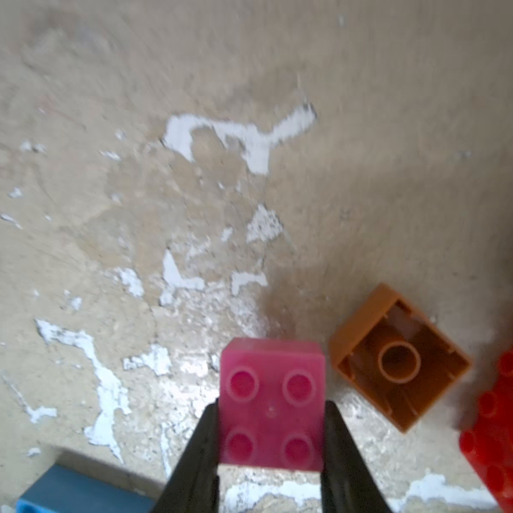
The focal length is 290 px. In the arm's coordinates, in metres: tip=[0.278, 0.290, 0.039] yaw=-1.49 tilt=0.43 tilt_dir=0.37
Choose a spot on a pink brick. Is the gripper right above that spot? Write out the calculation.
Pink brick: pixel (272, 377)
Where the gripper would land: (266, 419)
Offset right in the picture ~ 0.003 m
Offset up in the picture ~ 0.018 m
Picture right, in the arm's axes = (cos(yaw), sin(yaw)) = (cos(-1.49), sin(-1.49)) = (0.081, -0.997)
Picture up, in the arm's axes = (-sin(yaw), cos(yaw)) = (0.997, 0.081)
Move = offset right * picture right + offset up * picture up = 0.003 * (0.081, -0.997) + 0.018 * (0.997, 0.081) = (0.018, -0.002) m
Goal = tip + move = (0.278, 0.290) + (0.018, -0.002) = (0.296, 0.288) m
Distance to move = sqrt(0.018**2 + (-0.002)**2) = 0.018 m
Lined up (within 0.02 m)? 0.018 < 0.02, so yes
